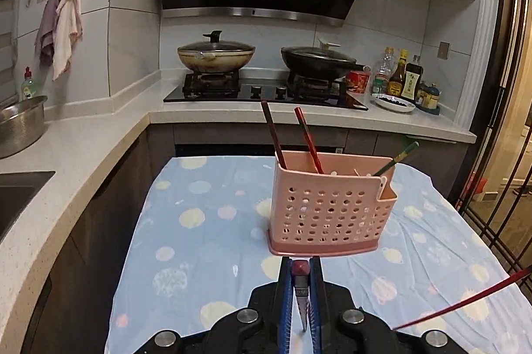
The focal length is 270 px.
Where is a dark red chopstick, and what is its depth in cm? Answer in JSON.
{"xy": [298, 112], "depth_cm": 35.9}
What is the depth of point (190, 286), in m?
0.33
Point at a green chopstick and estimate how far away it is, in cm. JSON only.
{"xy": [400, 157], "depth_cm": 33.3}
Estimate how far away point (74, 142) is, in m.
0.50
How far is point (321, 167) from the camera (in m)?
0.39
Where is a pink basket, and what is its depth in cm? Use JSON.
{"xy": [327, 214], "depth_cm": 37.2}
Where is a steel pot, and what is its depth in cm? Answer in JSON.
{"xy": [208, 57], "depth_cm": 83.9}
